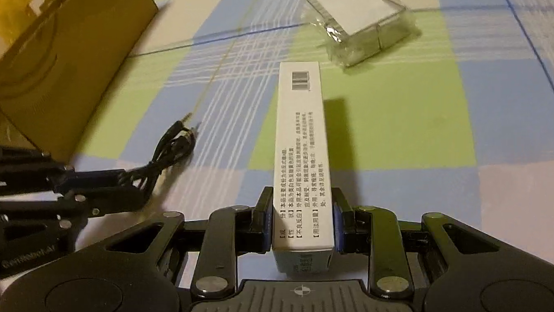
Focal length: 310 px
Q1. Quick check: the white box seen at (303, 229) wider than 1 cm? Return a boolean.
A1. true

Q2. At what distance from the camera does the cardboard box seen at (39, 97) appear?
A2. Roughly 249 mm.

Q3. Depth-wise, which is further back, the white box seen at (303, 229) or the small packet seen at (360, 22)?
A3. That would be the small packet.

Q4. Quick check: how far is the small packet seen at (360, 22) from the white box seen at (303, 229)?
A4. Roughly 179 mm.

